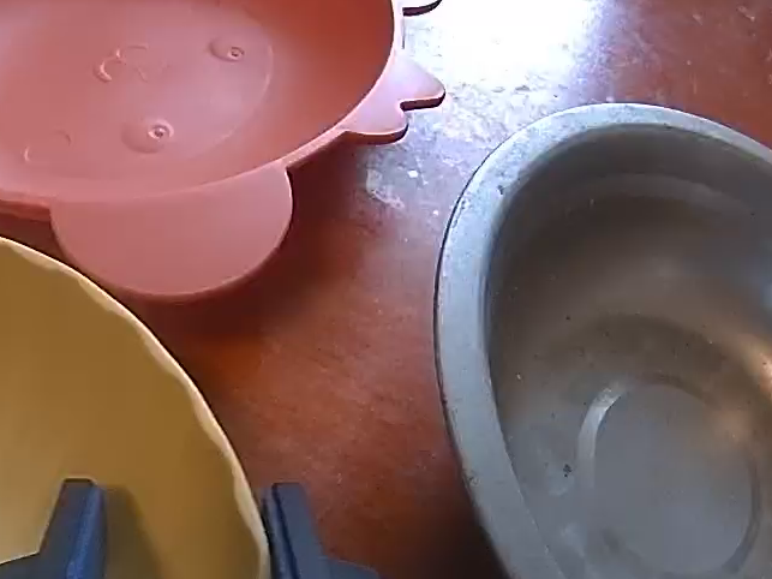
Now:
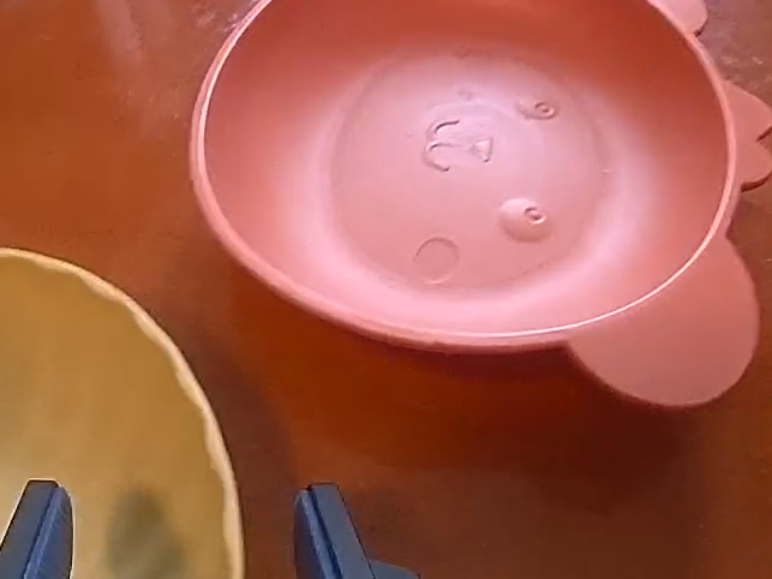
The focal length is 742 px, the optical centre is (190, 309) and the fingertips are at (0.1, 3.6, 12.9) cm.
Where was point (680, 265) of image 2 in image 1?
[224, 178]
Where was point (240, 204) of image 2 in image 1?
out of view
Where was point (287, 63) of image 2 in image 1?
out of view
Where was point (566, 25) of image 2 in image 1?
out of view
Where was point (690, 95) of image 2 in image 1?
[367, 59]
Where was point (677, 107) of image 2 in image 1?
[349, 68]
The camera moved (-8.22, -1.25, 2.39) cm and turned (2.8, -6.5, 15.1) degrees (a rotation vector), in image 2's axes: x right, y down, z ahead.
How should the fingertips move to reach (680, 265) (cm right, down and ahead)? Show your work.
In image 1: (224, 178)
Lens distortion: too large to triangulate
Estimated depth ≈ 12.4 cm
Right of the camera ≈ 9.7 cm
Down from the camera ≈ -0.9 cm
From the fingertips = (right, down, depth) - fingertips = (9.7, -0.9, 12.4) - (0.1, 3.6, 12.9) = (9.6, -4.5, -0.5) cm
Between the fingers? no
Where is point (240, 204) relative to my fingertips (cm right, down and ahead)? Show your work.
In image 1: out of view, so can't triangulate
Estimated depth ≈ 16.5 cm
Right of the camera = (x - centre x) × depth / focal length = (240 - 190) × 16.5 / 742 = 1.1 cm
Down from the camera = (y - centre y) × depth / focal length = (204 - 309) × 16.5 / 742 = -2.3 cm
From the fingertips = (right, down, depth) - fingertips = (1.1, -2.3, 16.5) - (0.1, 3.6, 12.9) = (1.0, -5.9, 3.6) cm
Between the fingers? no
